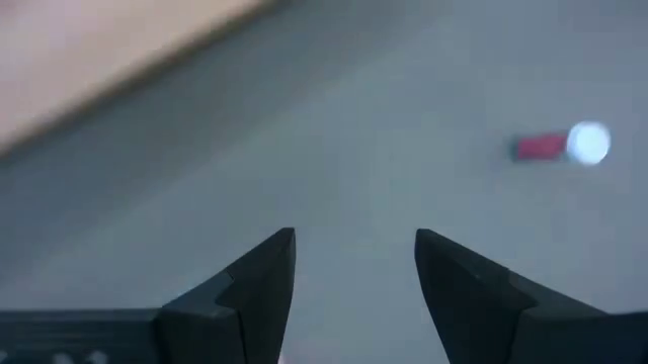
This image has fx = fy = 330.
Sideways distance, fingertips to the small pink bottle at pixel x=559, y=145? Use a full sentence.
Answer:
Taken left-right from the claw, the small pink bottle at pixel x=559, y=145 is located 16 cm right.
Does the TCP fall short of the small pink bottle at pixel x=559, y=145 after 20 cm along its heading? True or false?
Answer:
false
